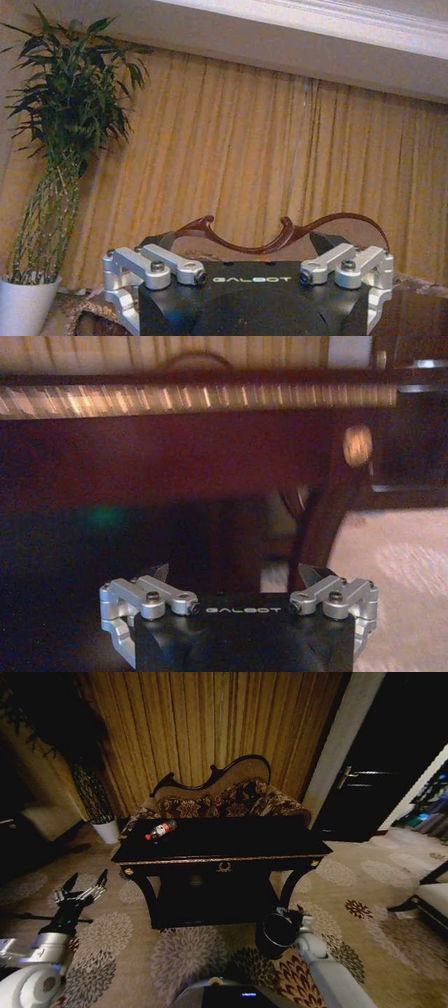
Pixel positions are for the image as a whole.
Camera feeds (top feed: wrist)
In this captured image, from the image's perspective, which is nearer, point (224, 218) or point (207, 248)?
point (207, 248)

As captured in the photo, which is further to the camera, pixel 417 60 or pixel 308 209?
pixel 308 209

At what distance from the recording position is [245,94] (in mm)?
2712

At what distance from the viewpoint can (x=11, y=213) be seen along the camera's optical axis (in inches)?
94.89

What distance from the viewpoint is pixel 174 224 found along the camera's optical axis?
252.1 cm

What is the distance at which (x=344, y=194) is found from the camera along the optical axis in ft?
8.769

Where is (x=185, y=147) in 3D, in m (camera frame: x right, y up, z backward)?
(-0.349, 0.192, -2.614)

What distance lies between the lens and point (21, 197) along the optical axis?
243.2 centimetres

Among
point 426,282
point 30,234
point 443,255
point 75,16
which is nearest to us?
point 426,282

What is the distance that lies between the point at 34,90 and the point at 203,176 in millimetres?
1395

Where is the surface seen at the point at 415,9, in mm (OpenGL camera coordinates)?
(1304, 1082, -1915)

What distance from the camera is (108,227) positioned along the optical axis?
8.108 ft

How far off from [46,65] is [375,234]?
3.038 meters

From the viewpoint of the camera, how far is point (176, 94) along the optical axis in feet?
8.761

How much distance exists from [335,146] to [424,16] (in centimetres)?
118.5

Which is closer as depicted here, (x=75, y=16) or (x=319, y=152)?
(x=75, y=16)

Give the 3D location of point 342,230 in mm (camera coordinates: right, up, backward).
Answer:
(845, -446, -2014)

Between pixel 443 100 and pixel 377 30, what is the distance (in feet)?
4.149

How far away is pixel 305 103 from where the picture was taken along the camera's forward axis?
2745mm

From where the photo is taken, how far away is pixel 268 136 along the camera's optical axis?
2.671 metres

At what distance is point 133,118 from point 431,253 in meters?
3.057

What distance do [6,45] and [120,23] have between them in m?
0.858

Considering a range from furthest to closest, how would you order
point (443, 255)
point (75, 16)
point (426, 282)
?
point (443, 255)
point (75, 16)
point (426, 282)
